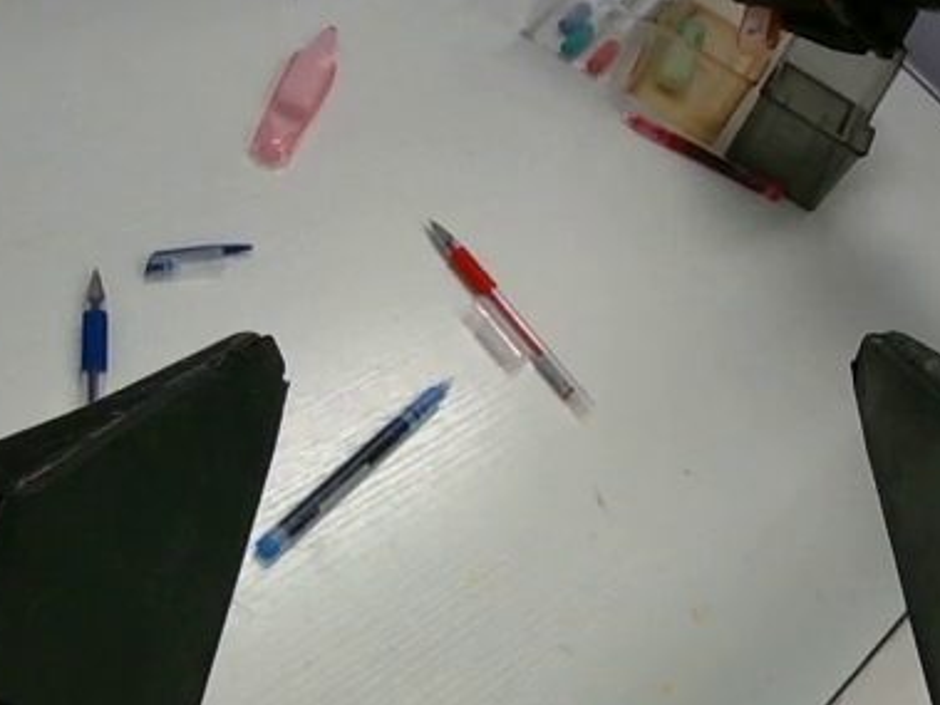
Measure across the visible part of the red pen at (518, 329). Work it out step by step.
Real size ≈ 13.3 cm
Opposite edges: (429, 223), (587, 410)
Size in the image = √((587 - 429)² + (410 - 223)²) = 245 px
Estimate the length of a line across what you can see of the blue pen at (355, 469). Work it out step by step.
Real size ≈ 11.7 cm
Opposite edges: (259, 556), (449, 385)
Size in the image = √((449 - 259)² + (556 - 385)²) = 256 px
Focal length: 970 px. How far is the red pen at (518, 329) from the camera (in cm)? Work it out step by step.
Depth = focal length · real size / size in the image = 970 · 13.3 / 245 = 52.7 cm
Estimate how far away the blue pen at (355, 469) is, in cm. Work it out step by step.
Depth = focal length · real size / size in the image = 970 · 11.7 / 256 = 44.3 cm
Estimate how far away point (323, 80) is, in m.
0.557
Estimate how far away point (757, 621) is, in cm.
46.0
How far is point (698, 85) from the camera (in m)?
0.632
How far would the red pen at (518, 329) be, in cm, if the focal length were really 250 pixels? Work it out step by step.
Depth = focal length · real size / size in the image = 250 · 13.3 / 245 = 13.6 cm
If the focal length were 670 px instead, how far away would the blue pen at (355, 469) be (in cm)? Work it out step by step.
Depth = focal length · real size / size in the image = 670 · 11.7 / 256 = 30.6 cm
